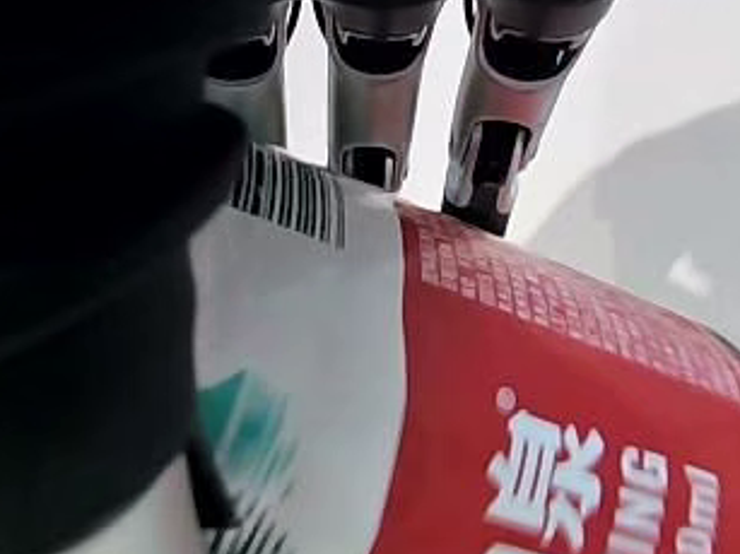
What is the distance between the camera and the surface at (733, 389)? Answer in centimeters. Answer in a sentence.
From the lens, the surface at (733, 389) is about 12.2 centimeters away.
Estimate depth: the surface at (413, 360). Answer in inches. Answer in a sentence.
From where the picture was taken, the surface at (413, 360) is about 3.6 inches away.
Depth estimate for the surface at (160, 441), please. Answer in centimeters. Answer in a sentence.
Along the camera's viewing axis, the surface at (160, 441) is 6.4 centimeters out.
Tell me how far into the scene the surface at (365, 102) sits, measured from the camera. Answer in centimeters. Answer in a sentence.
Seen from the camera, the surface at (365, 102) lies at a depth of 12.8 centimeters.
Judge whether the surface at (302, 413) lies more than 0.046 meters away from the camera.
Yep
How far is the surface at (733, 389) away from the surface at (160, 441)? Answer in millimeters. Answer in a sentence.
The direct distance between the surface at (733, 389) and the surface at (160, 441) works out to 96 millimeters.
